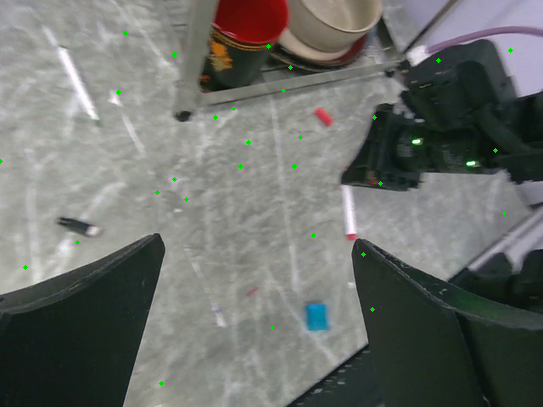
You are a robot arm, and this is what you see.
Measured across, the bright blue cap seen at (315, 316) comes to 1.1 inches.
